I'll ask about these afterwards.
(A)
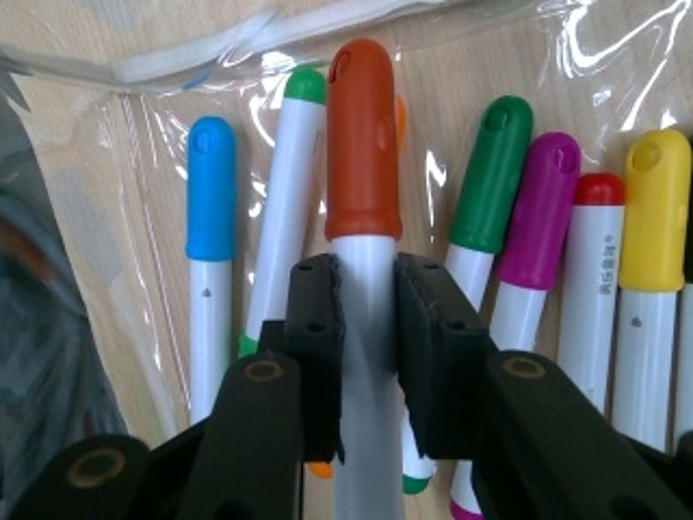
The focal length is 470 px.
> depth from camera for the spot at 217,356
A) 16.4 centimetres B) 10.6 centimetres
A) 16.4 centimetres
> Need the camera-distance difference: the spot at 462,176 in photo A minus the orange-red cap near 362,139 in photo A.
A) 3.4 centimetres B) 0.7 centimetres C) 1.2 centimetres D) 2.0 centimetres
A) 3.4 centimetres
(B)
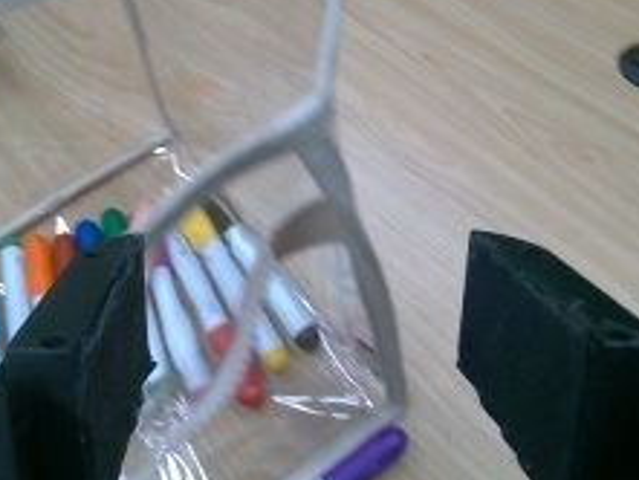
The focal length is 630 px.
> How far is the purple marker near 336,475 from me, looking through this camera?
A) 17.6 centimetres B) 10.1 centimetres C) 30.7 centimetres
C) 30.7 centimetres
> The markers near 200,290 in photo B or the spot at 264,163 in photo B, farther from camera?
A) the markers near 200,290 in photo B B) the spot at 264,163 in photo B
A) the markers near 200,290 in photo B
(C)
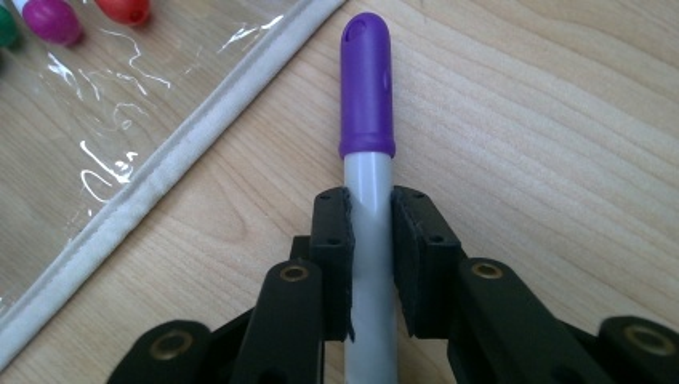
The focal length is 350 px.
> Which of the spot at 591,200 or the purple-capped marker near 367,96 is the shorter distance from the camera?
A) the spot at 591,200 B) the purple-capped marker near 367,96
B) the purple-capped marker near 367,96
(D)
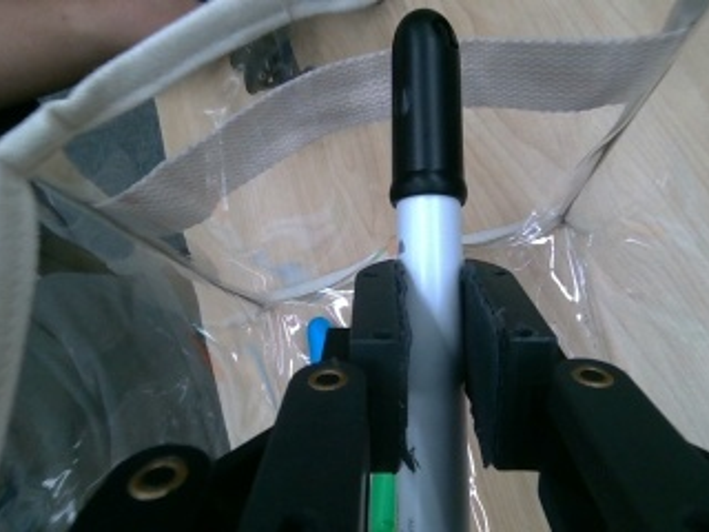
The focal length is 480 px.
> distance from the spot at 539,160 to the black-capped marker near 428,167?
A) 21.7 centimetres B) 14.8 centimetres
A) 21.7 centimetres
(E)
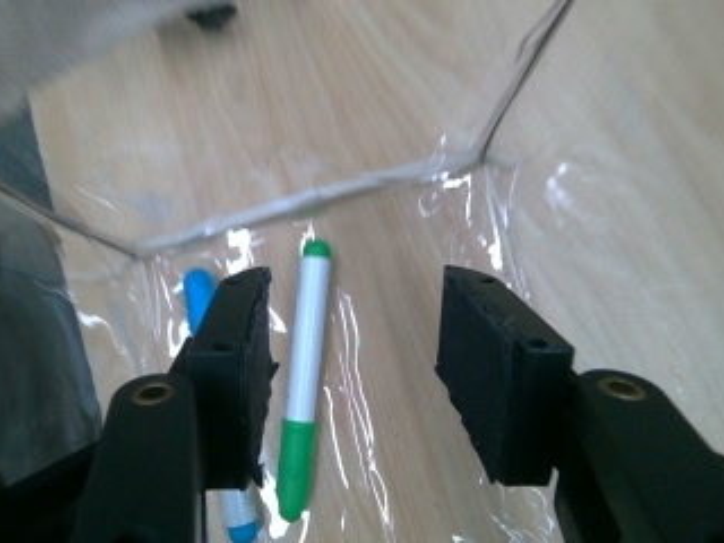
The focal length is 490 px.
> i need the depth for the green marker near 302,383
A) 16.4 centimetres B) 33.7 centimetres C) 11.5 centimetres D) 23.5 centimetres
D) 23.5 centimetres
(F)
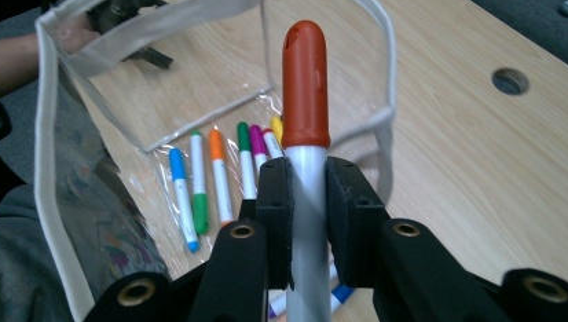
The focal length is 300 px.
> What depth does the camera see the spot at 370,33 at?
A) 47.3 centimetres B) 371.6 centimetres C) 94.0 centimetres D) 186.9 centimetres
A) 47.3 centimetres
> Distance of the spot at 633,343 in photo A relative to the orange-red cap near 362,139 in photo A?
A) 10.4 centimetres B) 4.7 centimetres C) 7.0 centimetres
A) 10.4 centimetres
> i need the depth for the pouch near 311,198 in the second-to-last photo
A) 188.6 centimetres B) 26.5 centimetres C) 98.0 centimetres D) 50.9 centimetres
B) 26.5 centimetres
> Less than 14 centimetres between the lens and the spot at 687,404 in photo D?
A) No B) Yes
A) No
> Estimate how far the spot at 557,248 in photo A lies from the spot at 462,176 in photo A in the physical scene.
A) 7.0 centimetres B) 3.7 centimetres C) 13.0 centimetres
B) 3.7 centimetres
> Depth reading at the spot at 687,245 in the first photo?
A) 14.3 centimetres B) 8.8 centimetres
A) 14.3 centimetres
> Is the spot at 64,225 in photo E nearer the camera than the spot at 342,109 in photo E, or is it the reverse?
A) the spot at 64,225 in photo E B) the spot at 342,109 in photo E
A) the spot at 64,225 in photo E
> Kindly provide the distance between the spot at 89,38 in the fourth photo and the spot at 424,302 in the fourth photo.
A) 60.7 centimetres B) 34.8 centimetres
B) 34.8 centimetres
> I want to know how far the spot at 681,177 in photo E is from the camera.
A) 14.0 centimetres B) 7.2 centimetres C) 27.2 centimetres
C) 27.2 centimetres
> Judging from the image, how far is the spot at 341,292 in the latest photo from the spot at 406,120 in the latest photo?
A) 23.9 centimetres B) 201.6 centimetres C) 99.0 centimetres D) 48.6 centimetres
A) 23.9 centimetres
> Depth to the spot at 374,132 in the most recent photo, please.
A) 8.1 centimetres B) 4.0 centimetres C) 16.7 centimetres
C) 16.7 centimetres
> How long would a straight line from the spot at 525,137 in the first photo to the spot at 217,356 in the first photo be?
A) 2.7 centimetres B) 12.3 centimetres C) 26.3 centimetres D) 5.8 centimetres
B) 12.3 centimetres
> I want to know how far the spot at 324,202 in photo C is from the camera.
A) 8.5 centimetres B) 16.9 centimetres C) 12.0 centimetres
A) 8.5 centimetres
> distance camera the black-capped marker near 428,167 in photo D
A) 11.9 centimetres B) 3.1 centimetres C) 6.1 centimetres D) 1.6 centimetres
A) 11.9 centimetres
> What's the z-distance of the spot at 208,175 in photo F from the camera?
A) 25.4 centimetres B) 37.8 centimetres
B) 37.8 centimetres
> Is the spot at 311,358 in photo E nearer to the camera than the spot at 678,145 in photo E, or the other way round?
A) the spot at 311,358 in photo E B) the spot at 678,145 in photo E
A) the spot at 311,358 in photo E
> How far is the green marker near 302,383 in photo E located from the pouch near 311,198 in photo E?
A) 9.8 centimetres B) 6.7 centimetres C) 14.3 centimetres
A) 9.8 centimetres
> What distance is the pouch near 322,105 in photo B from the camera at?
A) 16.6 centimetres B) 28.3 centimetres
A) 16.6 centimetres
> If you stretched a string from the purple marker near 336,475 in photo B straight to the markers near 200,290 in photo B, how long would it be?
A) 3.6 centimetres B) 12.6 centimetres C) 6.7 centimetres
B) 12.6 centimetres
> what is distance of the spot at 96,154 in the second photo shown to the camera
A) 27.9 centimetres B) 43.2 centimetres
B) 43.2 centimetres
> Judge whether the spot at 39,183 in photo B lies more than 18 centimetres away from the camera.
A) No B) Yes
B) Yes
